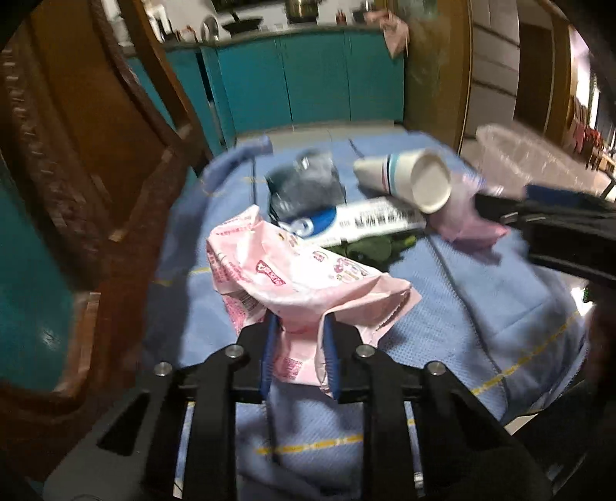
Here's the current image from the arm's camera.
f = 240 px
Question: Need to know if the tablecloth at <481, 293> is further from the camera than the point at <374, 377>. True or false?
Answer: true

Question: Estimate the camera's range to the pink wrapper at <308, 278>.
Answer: 5.1in

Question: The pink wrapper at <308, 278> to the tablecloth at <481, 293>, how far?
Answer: 5.8in

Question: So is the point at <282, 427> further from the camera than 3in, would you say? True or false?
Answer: true

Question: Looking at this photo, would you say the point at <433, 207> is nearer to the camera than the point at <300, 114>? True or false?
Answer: true

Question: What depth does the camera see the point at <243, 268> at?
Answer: 4.7in

